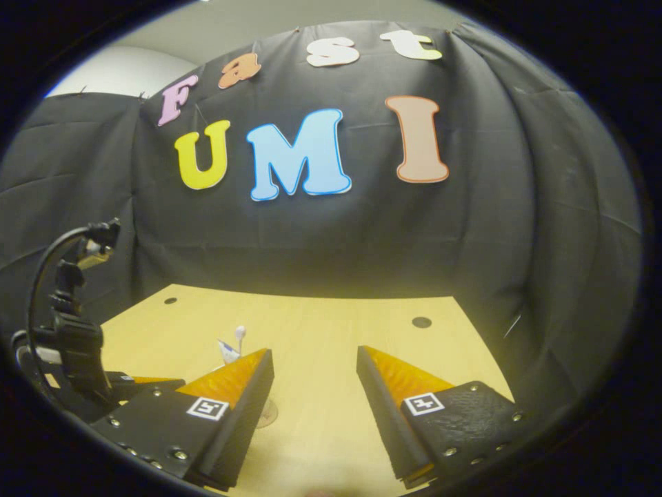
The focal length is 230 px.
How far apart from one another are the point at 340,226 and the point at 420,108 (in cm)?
47.6

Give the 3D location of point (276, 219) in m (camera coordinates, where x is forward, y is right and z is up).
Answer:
(0.722, -0.180, 0.109)

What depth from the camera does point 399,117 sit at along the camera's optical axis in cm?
49.3

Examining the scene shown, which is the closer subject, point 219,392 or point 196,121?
point 219,392

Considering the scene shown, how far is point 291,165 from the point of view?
64.5 centimetres

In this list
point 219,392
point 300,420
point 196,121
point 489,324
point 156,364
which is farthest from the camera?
point 196,121

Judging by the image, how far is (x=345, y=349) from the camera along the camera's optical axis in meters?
0.440

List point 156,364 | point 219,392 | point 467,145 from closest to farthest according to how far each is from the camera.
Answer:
point 219,392 → point 156,364 → point 467,145

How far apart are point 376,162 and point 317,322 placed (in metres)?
0.512

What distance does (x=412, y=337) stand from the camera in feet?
1.514

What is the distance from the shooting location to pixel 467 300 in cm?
59.6

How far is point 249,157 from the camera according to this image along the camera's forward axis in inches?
27.40

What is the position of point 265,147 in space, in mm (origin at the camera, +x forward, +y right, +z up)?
(662, -217, 394)

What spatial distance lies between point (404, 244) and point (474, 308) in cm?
34.9

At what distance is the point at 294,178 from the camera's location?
2.150 ft

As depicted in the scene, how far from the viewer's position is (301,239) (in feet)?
2.320

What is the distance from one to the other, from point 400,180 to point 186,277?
1.037 meters

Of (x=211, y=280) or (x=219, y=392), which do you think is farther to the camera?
(x=211, y=280)

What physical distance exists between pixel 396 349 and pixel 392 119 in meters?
0.661

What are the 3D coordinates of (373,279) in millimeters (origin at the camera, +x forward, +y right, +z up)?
(675, 133, -110)

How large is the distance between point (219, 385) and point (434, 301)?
2.187ft

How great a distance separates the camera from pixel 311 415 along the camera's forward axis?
25.6 centimetres

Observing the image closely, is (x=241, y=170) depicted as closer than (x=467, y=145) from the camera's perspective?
No
